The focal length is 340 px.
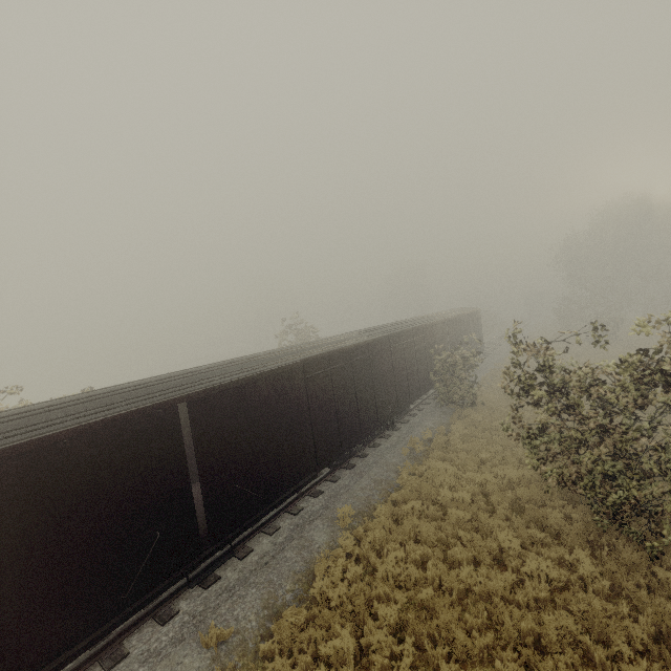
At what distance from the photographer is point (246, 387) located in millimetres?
8586

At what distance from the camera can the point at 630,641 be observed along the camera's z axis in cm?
597

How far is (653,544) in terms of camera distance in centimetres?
695

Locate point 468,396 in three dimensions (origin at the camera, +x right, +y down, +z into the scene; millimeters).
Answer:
(7190, 3325, 18188)

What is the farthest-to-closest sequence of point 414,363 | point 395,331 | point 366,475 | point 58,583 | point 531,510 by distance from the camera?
point 414,363, point 395,331, point 366,475, point 531,510, point 58,583

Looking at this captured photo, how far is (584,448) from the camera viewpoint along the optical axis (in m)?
8.31

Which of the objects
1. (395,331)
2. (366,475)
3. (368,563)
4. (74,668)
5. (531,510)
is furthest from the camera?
(395,331)

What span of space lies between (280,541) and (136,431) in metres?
5.40

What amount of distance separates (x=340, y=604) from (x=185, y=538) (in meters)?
3.91

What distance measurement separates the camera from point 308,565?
859 cm

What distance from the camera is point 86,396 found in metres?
6.88

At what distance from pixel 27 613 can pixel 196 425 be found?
3600 millimetres

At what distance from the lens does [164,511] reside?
22.1ft

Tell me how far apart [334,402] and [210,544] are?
5.41 metres

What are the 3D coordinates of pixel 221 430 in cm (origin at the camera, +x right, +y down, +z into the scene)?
(-268, 224, 791)

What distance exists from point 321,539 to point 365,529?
56.3 inches

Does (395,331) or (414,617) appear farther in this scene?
(395,331)

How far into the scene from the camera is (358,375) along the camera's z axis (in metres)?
12.8

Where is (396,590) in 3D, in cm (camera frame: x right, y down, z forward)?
(142, 592, 779)

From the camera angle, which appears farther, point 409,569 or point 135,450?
point 409,569

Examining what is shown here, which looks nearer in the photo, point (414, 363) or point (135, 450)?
point (135, 450)
